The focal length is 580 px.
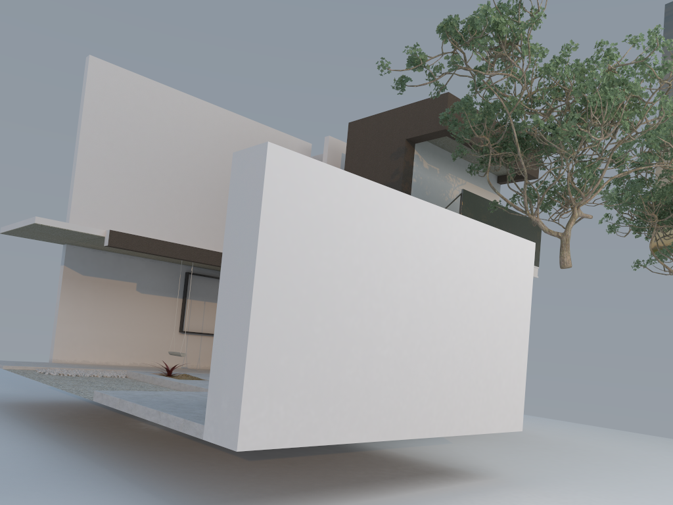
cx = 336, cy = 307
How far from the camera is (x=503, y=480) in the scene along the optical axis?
725cm

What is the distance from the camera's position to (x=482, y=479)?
7.22 m

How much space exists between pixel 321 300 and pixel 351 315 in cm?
38

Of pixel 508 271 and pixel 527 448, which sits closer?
pixel 508 271

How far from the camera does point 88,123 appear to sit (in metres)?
10.9

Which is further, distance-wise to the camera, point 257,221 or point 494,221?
point 494,221

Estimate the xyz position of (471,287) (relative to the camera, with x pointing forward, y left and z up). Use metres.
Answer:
(6.37, -1.48, 0.22)

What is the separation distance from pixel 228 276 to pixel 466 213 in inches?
301

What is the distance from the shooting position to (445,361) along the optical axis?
607cm

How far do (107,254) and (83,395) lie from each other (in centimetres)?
516

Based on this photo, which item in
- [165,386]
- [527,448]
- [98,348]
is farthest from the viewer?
[98,348]

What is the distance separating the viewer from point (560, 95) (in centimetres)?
835

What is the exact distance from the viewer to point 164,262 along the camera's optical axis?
12.0m

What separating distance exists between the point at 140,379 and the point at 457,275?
5.52 m

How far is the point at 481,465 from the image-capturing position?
8089 millimetres

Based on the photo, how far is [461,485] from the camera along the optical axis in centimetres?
674

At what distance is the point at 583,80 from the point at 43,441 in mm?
8576

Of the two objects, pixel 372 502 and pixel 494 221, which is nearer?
pixel 372 502

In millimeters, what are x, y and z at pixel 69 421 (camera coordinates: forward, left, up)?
(8646, 3971, -1695)

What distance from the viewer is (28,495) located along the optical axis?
4883 mm

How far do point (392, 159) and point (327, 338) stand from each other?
312 inches

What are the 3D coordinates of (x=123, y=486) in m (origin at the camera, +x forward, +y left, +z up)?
(5.40, 1.98, -1.67)

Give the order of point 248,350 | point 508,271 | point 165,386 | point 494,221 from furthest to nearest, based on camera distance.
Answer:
point 494,221, point 165,386, point 508,271, point 248,350
